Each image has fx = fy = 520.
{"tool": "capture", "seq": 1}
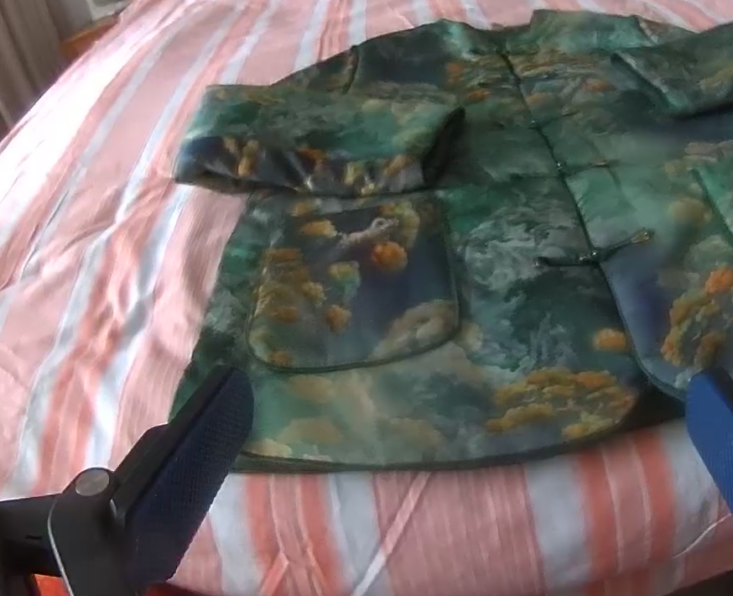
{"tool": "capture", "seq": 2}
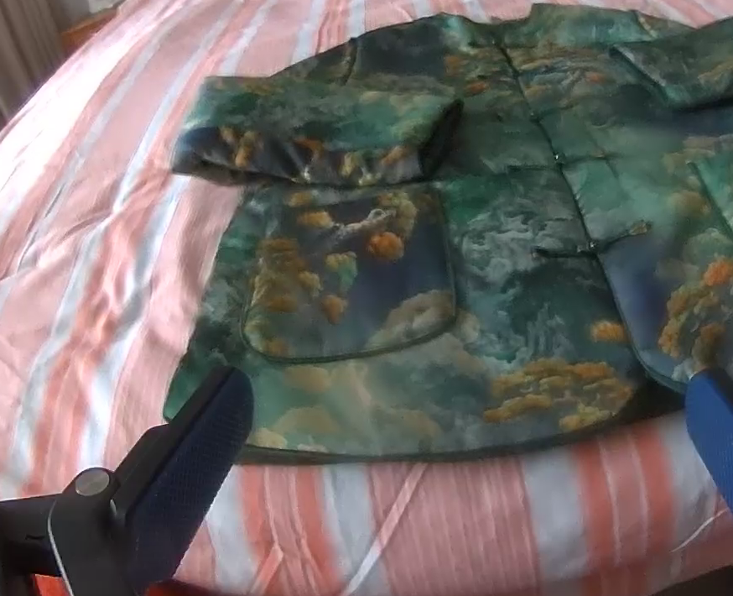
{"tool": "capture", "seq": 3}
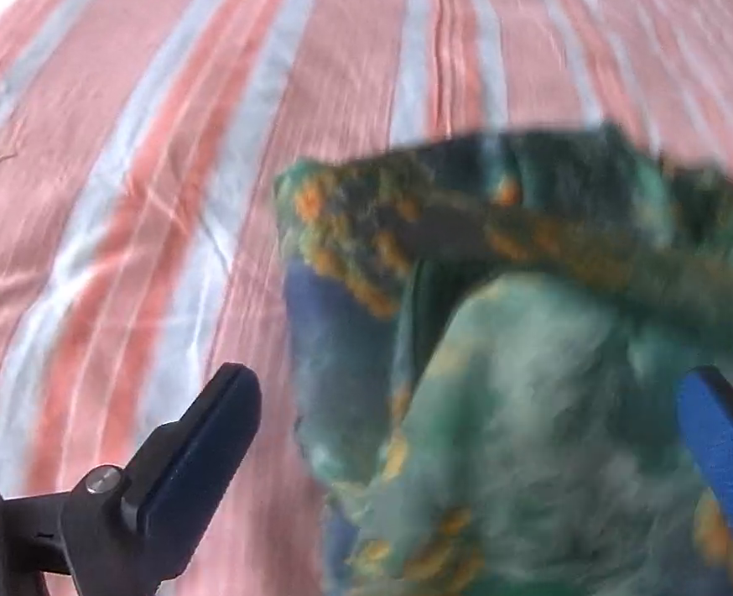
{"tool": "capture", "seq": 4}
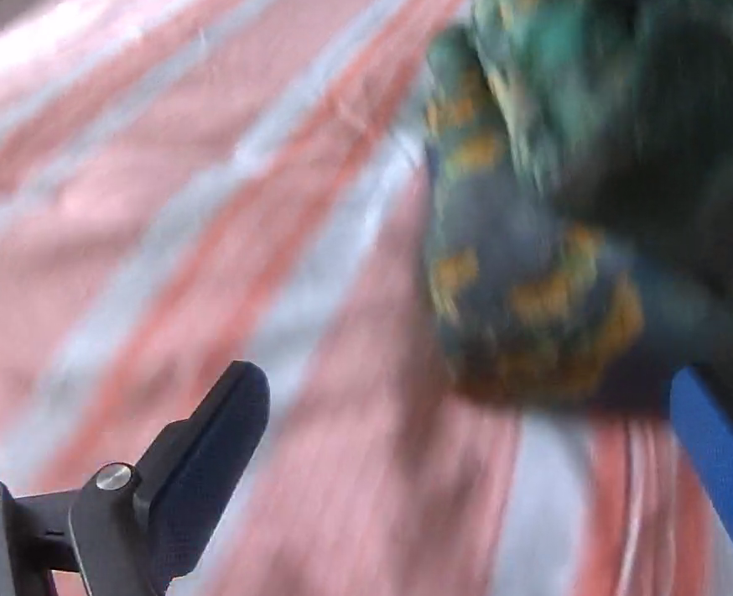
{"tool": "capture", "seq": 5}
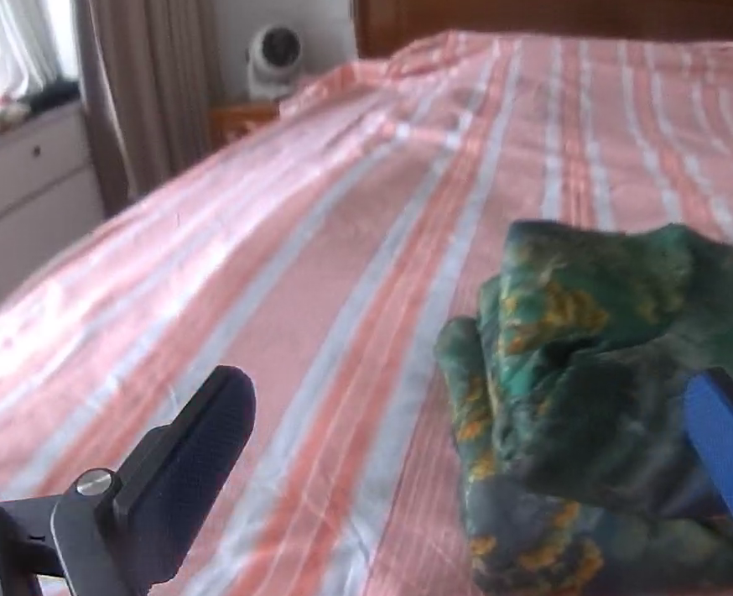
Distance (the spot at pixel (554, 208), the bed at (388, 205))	0.212 m
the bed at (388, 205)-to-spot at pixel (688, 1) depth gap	0.507 m
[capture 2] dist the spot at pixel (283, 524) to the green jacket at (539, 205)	0.247 m
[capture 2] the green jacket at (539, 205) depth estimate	0.313 m
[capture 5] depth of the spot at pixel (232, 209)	0.696 m
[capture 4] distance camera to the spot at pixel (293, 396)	0.171 m
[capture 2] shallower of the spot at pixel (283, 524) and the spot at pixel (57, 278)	the spot at pixel (283, 524)
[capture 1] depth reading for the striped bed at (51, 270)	0.454 m
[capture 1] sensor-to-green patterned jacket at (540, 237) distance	0.301 m
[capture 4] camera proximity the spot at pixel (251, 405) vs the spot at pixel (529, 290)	the spot at pixel (251, 405)
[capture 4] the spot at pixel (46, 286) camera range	0.198 m
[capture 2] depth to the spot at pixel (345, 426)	0.255 m
